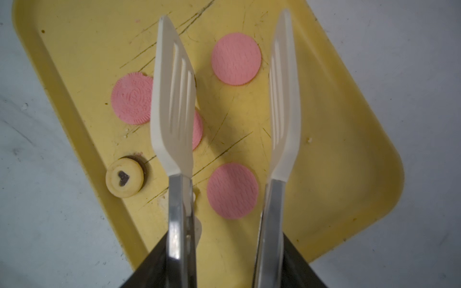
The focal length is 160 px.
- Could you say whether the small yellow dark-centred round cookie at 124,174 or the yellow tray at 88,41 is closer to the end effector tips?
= small yellow dark-centred round cookie
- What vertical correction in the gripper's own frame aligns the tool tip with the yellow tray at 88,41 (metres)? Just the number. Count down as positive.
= -0.101
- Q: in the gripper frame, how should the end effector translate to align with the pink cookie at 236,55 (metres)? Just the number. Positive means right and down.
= [+0.009, -0.090]
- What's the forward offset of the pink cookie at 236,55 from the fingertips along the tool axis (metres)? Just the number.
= 0.094
